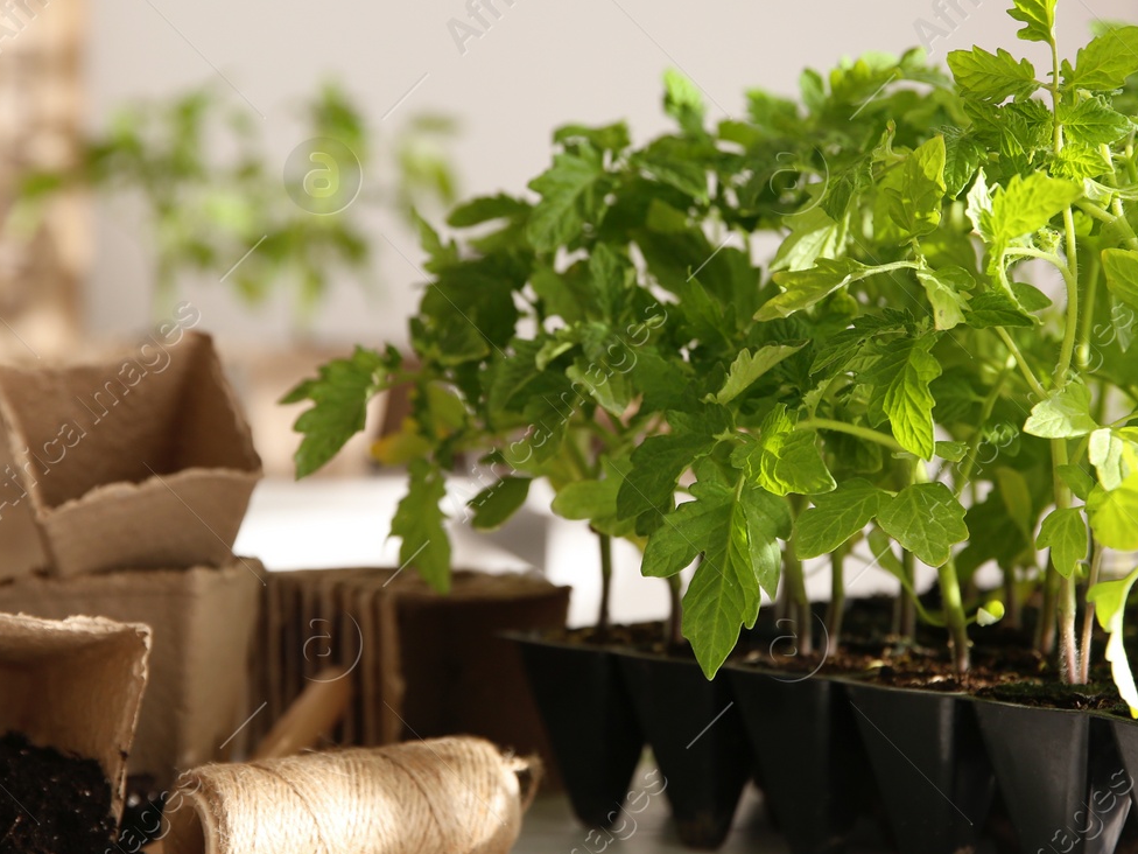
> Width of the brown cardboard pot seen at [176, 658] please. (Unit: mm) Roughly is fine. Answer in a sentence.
Width-wise, the brown cardboard pot seen at [176, 658] comes in at 83 mm.
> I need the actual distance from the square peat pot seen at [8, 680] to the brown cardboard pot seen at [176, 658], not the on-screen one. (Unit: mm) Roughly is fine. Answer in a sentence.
A string stretched from the square peat pot seen at [8, 680] to the brown cardboard pot seen at [176, 658] would measure 58 mm.
